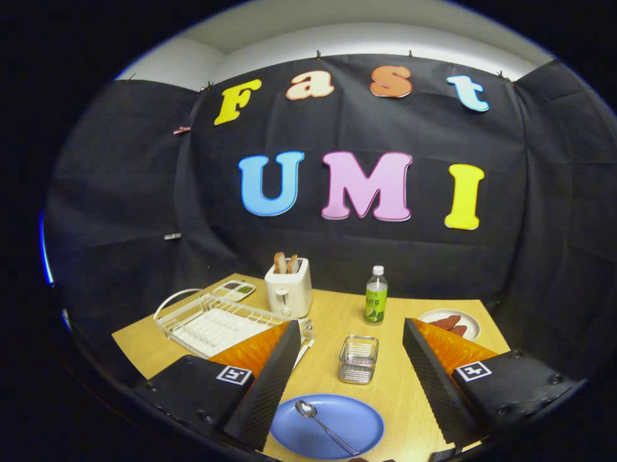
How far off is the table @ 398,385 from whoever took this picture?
The table @ 398,385 sits about 0.296 m away.
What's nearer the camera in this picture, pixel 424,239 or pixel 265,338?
That's pixel 265,338.
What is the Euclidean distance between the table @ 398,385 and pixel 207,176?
Just about 1.226 m.
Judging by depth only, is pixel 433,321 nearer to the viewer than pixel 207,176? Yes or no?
Yes
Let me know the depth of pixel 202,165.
The depth is 1.002 m.
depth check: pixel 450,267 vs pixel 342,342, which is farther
I think pixel 450,267.
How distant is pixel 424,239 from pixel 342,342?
Best guess: 0.534 m.
